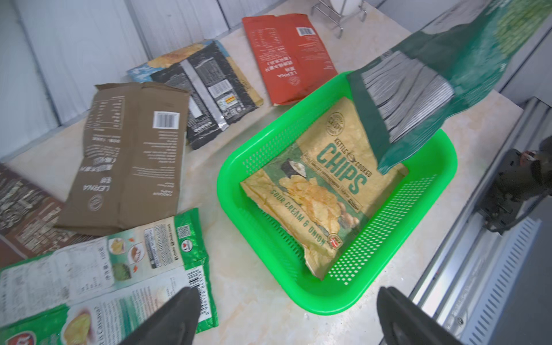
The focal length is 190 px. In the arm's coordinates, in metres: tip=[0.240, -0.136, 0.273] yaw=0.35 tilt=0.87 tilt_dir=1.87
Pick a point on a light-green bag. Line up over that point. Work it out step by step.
Light-green bag: pixel (104, 268)
Going straight down, the gripper lands at: (273, 275)
Error right in the image ≈ -0.258 m
Error up in the image ≈ 0.008 m
Image right, in the arm's axes = (cos(yaw), sin(yaw)) = (cos(0.35), sin(0.35)) = (0.939, 0.343)
Image up, in the arm's axes = (-sin(yaw), cos(yaw)) = (-0.343, 0.939)
Move = error right × image right + error up × image up = -0.258 × (0.939, 0.343) + 0.008 × (-0.343, 0.939) = (-0.245, -0.081) m
Target = tip + move = (0.240, -0.136) + (-0.245, -0.081) = (-0.005, -0.217) m
Length of the move = √((-0.245)² + (-0.081)²) = 0.258 m
Already lined up (within 0.02 m)? 0.258 ≥ 0.02, so no
